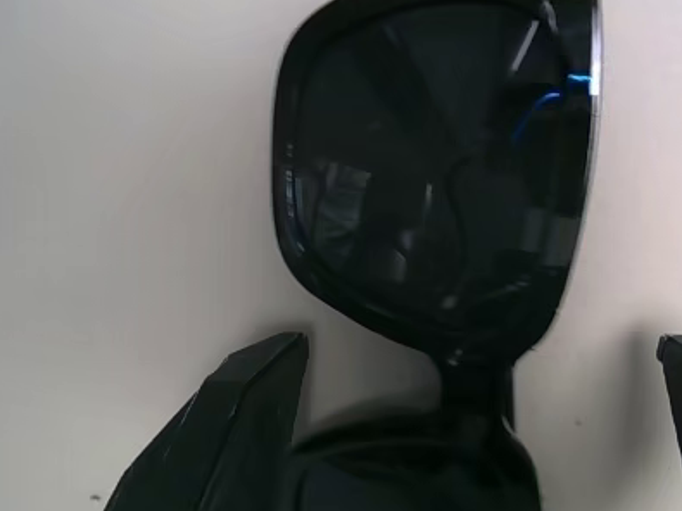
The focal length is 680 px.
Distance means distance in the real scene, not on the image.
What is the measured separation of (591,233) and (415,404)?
0.05 metres

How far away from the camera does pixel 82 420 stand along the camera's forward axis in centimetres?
13.5

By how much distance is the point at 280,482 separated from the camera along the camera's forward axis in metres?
0.11

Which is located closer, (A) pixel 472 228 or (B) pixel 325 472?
(A) pixel 472 228

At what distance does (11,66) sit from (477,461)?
0.345 feet

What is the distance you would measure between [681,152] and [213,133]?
0.286ft

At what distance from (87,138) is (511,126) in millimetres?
71

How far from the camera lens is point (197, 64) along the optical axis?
119mm

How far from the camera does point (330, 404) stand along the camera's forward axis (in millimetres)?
137

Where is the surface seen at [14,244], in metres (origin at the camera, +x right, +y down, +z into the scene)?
(-0.056, -0.002, 0.125)

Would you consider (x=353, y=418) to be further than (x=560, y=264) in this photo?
Yes

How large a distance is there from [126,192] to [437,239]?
5.5cm

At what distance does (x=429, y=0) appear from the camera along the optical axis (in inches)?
4.39

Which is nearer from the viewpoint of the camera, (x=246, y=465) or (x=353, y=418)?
(x=246, y=465)

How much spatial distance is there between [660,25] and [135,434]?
0.12 meters

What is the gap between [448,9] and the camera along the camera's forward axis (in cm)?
11.1

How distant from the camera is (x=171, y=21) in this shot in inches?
4.59

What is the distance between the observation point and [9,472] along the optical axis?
0.14 m

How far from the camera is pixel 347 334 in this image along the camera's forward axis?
0.13m

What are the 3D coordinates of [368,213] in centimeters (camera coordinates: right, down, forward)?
(0.5, -0.7, 11.9)

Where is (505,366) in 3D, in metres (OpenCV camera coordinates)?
(0.030, 0.020, 0.120)
